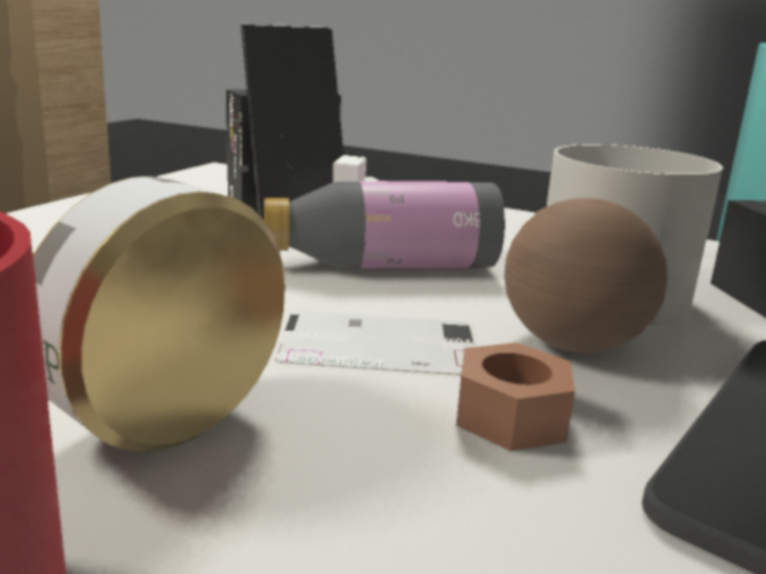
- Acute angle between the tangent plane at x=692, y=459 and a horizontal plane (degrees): 0
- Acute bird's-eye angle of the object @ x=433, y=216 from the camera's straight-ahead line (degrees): 78
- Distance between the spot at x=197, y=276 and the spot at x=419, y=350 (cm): 12.4
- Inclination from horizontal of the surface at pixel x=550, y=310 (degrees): 78
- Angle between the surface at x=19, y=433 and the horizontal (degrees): 90
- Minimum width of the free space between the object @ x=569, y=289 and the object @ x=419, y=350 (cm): 2.2
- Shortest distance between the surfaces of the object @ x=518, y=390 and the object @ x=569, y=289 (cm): 2.5
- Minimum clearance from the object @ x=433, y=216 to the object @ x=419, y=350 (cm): 4.9
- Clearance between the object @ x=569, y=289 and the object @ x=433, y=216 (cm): 5.0
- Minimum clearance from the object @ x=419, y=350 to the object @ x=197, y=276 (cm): 3.0
